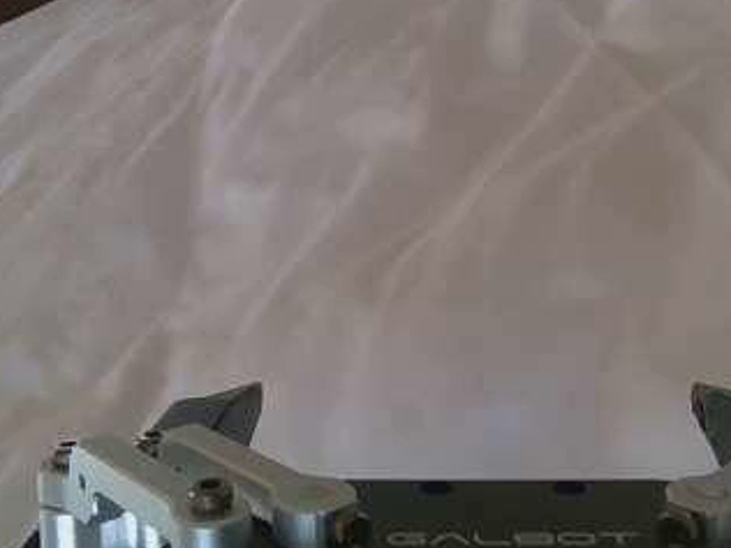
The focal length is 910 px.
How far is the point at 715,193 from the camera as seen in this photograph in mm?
285

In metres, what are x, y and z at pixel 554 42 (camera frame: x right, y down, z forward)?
(0.097, -0.119, 0.451)

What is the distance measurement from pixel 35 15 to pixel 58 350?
1083 millimetres

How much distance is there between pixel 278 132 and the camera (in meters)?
0.542

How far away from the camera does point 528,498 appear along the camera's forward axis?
13.4 cm

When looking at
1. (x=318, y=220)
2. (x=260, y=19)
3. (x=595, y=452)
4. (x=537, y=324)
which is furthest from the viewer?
(x=260, y=19)

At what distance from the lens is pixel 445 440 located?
0.273 meters

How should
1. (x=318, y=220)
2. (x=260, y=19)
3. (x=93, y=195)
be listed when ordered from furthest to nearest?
(x=260, y=19)
(x=93, y=195)
(x=318, y=220)

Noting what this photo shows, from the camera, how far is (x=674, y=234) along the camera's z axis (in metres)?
0.282

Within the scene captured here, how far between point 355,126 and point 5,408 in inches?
8.81

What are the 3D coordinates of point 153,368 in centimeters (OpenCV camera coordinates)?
(-9.2, 4.1, 41.2)

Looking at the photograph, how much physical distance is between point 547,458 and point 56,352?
0.993 ft

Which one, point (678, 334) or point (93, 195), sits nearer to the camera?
point (678, 334)

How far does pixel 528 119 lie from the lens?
39.8 centimetres

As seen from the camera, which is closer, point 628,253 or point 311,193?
point 628,253

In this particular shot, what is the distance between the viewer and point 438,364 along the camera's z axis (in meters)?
0.299

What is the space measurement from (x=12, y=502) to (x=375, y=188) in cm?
19.9

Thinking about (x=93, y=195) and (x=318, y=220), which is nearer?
(x=318, y=220)

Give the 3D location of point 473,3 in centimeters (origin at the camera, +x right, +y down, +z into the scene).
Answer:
(6.8, -17.0, 55.4)

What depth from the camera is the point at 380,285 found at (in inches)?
13.95

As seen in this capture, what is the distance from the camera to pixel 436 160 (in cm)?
41.4

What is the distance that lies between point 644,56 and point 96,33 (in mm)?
782

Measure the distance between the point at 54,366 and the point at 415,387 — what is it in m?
0.238
